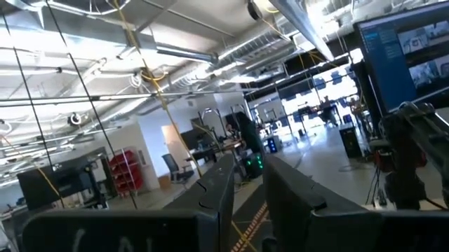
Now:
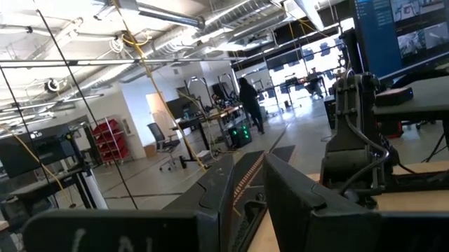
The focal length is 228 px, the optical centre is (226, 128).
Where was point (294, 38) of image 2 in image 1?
[304, 69]
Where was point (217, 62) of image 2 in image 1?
[230, 94]
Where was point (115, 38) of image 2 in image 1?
[134, 75]
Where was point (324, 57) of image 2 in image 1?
[336, 85]
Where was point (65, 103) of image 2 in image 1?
[85, 135]
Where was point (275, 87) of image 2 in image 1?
[288, 116]
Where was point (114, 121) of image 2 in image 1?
[130, 152]
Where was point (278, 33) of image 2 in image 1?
[288, 64]
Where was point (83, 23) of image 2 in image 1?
[107, 62]
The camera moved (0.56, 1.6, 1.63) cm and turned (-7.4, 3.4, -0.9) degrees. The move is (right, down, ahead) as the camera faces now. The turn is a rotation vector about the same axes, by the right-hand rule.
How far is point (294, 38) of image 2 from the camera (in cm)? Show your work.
Same point in image 1: (304, 69)
Lens distortion: small
Corrected for the turn = (304, 69) rotated by (7.4, -3.4, 0.9) degrees = (293, 39)
Disparity in x = 293 - 294 = -1 px, too small to triangulate
Depth by eye: about 533.0 cm
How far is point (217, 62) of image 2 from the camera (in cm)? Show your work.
Same point in image 1: (230, 94)
Lens distortion: small
Corrected for the turn = (230, 94) rotated by (7.4, -3.4, 0.9) degrees = (217, 63)
Disparity in y = 63 - 62 = 1 px, too small to triangulate
Depth by eye: about 574.0 cm
